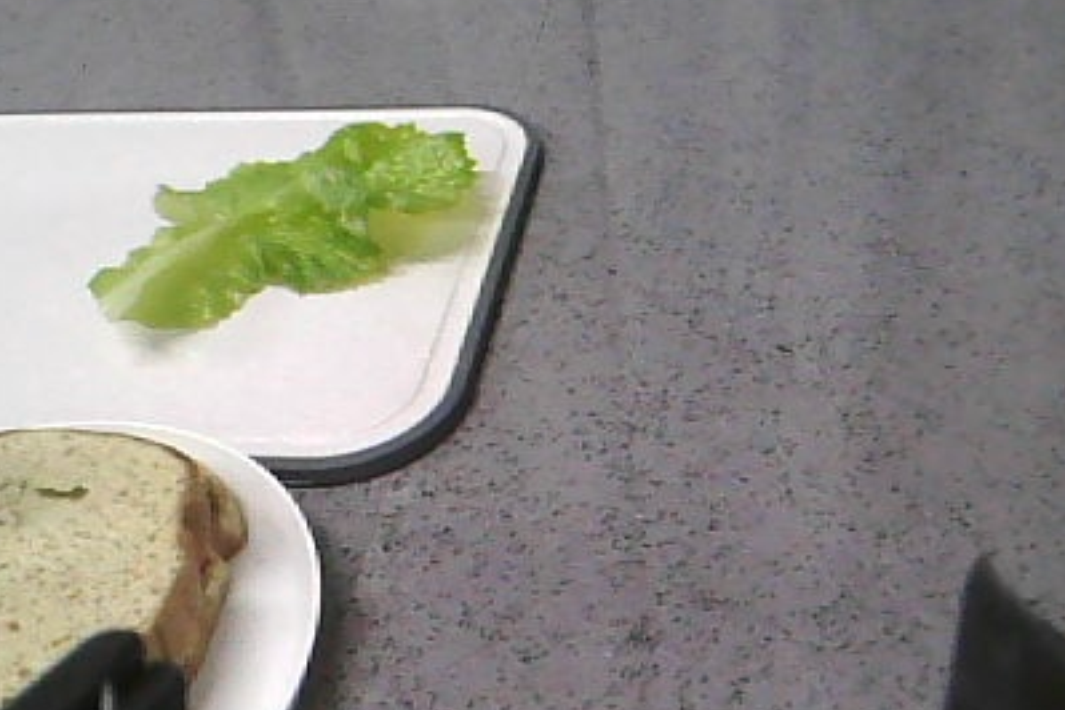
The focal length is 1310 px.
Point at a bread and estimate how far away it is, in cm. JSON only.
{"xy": [25, 543], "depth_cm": 34.8}
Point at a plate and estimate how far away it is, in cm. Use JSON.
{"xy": [252, 676], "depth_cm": 33.9}
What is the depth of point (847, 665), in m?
0.34
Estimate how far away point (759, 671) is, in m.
0.34
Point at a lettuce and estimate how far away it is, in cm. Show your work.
Position in the image: (238, 236)
Edges: (91, 292), (473, 165)
Span in pixels = sqrt((473 - 91)^2 + (292 - 165)^2) = 403 px
True span: about 15.0 cm
Depth = focal length * true span / span in pixels = 1310 * 15.0 / 403 = 48.8 cm
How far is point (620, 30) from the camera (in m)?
0.67
